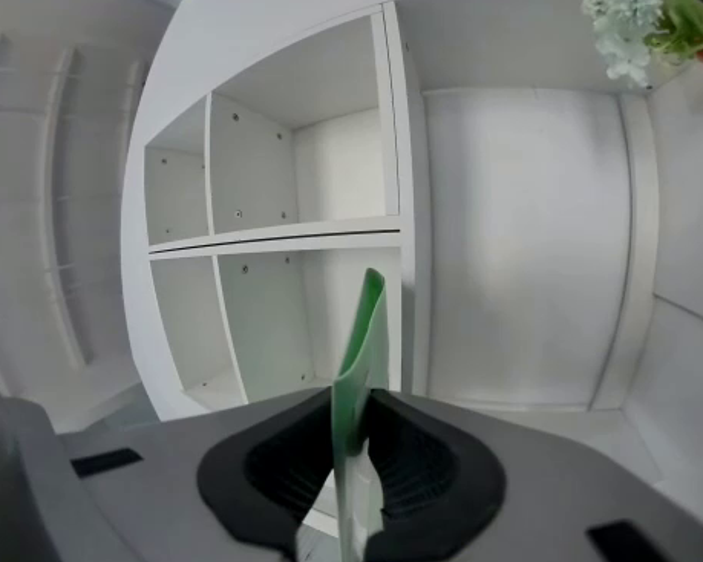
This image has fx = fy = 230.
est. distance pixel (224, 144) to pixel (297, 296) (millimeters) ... 374
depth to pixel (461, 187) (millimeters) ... 417
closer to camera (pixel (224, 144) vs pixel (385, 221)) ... pixel (385, 221)
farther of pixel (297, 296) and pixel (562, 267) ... pixel (297, 296)
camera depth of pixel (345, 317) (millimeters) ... 575
